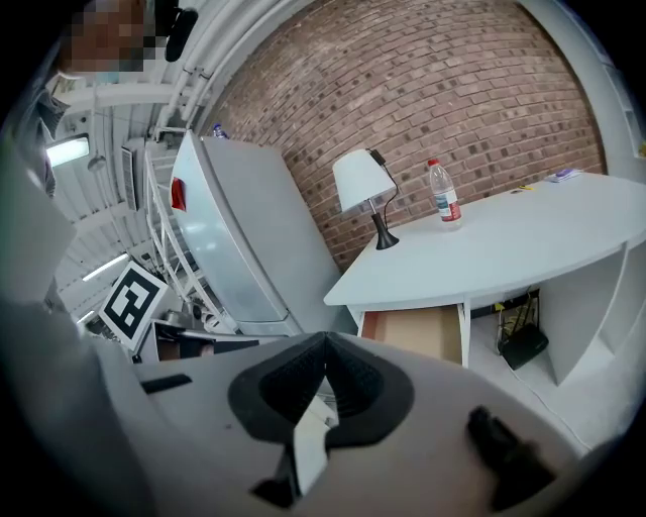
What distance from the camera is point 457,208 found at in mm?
359

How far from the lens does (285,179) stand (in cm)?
81.8

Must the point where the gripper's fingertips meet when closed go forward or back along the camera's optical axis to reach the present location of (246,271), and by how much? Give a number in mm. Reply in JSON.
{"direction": "forward", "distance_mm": 400}

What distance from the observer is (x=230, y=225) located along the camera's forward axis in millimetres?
473

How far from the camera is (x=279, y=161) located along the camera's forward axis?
81.9 cm

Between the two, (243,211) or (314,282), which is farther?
(314,282)

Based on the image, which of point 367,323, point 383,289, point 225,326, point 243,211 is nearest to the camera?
point 383,289

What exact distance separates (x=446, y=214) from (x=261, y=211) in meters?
0.683

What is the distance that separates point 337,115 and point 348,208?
64.3 centimetres

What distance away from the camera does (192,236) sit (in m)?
0.618

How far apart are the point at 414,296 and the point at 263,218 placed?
606 millimetres

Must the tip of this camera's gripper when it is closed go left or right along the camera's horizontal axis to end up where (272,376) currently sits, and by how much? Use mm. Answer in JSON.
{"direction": "left", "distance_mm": 17}

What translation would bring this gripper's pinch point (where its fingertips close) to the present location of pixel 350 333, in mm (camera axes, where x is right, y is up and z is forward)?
(168, -443, 810)

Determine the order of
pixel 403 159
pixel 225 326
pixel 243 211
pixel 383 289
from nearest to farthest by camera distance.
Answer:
1. pixel 383 289
2. pixel 243 211
3. pixel 403 159
4. pixel 225 326

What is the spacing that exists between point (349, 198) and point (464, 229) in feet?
1.263

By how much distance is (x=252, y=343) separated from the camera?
11.6cm

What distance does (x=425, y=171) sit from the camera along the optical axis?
2.052 feet

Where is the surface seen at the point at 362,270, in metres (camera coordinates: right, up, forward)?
(0.122, -0.043, 0.490)

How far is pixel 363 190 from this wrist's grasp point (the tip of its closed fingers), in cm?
45.6

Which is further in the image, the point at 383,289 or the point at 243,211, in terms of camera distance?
the point at 243,211

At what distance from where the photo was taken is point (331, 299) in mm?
404

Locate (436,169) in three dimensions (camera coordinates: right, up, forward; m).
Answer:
(0.323, 0.257, 0.351)

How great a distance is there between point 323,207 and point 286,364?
95.7 centimetres

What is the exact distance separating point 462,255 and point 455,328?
229 millimetres

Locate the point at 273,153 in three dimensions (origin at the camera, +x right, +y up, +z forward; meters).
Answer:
(-0.316, 0.618, 0.787)

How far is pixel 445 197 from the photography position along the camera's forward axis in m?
0.361

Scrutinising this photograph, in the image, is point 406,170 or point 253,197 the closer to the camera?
point 253,197
